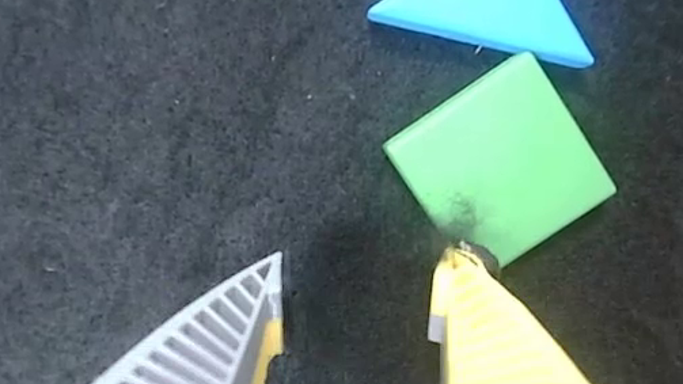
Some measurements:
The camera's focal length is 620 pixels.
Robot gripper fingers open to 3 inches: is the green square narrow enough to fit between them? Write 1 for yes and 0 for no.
1
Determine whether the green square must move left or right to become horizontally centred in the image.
left
